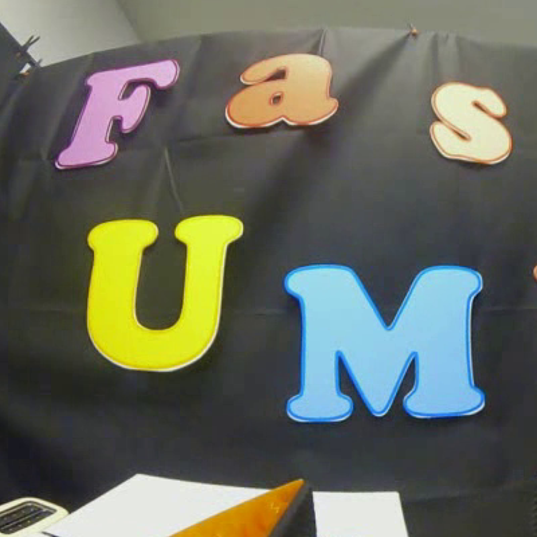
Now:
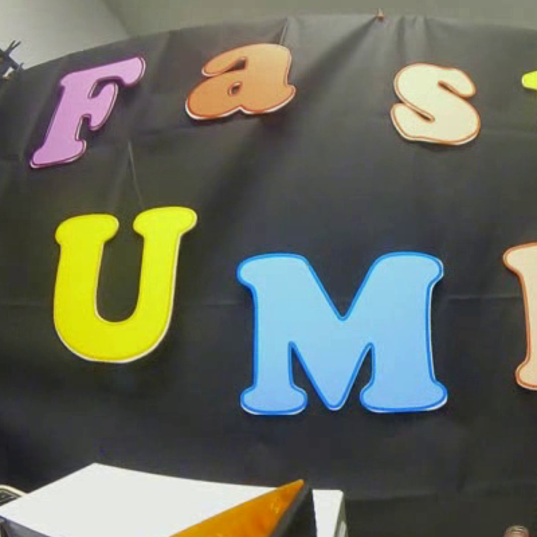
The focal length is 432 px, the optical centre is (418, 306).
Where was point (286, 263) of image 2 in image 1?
[333, 274]
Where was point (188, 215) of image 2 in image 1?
[234, 224]
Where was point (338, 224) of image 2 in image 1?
[382, 237]
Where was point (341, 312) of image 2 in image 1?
[387, 322]
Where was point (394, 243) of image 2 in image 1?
[436, 257]
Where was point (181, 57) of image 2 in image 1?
[215, 62]
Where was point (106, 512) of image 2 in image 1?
[169, 524]
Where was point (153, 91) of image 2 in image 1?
[188, 97]
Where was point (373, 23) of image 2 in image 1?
[408, 39]
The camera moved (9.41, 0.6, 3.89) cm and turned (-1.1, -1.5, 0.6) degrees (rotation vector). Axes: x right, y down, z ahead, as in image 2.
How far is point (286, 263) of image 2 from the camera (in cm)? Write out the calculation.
In image 1: (333, 274)
Lens distortion: too large to triangulate
Depth by eye ≈ 70.8 cm
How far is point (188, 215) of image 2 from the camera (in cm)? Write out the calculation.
In image 1: (234, 224)
Lens distortion: too large to triangulate
Depth by eye ≈ 66.8 cm
